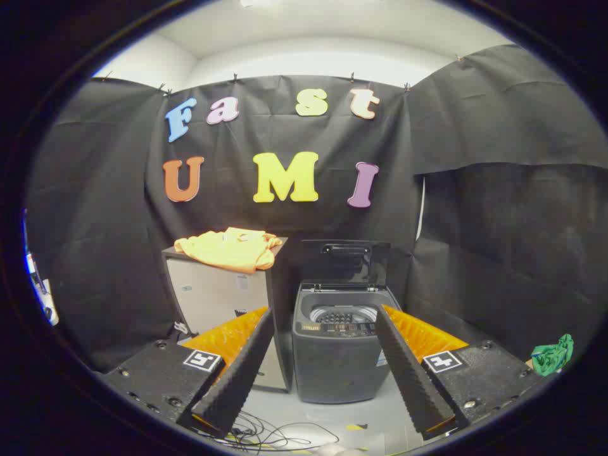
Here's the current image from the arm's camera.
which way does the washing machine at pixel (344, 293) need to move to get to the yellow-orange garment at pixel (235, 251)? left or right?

left

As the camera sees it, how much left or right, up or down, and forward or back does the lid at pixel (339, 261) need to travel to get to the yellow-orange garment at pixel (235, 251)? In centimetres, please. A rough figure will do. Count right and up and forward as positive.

(-32, 8, -28)

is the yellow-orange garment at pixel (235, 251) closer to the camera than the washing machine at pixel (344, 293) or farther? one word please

closer

